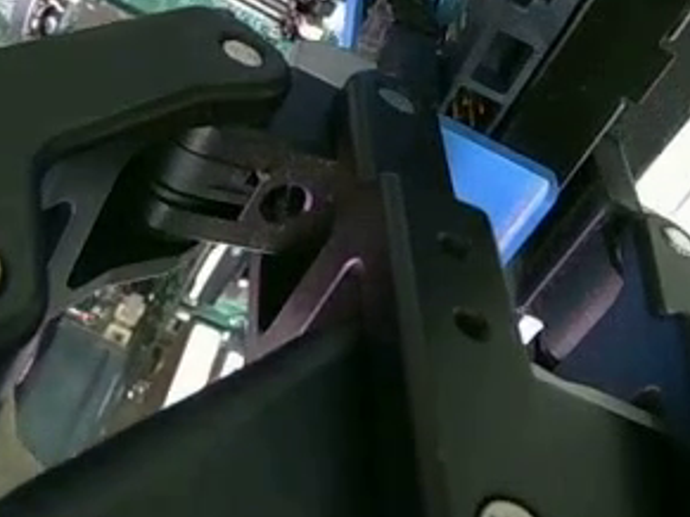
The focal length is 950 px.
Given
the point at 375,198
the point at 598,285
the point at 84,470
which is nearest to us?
the point at 84,470

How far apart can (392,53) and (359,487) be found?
0.244 feet

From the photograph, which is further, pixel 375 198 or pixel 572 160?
pixel 572 160

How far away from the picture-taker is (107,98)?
0.297 feet

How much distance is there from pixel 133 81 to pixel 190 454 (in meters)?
0.04

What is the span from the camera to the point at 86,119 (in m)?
0.09

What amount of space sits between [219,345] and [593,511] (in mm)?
442

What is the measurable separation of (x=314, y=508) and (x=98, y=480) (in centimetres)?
1.5

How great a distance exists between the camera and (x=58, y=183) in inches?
3.50

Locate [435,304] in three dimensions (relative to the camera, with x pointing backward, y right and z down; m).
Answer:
(-0.082, 0.008, 0.004)

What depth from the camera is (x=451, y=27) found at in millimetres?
144

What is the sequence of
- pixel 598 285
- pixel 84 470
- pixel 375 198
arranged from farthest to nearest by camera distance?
pixel 598 285 → pixel 375 198 → pixel 84 470

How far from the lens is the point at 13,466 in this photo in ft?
0.23

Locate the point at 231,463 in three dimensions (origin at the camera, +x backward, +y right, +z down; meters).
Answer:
(-0.069, -0.008, 0.014)

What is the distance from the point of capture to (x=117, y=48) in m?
0.10

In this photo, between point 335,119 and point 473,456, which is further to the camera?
point 335,119

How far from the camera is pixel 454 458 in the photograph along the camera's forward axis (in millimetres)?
69

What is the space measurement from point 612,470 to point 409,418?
2.4 centimetres

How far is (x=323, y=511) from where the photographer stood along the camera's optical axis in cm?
7.0

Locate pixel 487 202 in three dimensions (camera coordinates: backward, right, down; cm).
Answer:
(-12.6, 1.9, -0.8)

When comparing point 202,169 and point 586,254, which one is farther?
point 586,254

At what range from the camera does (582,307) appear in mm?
128

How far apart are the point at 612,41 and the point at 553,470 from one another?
7.5 centimetres
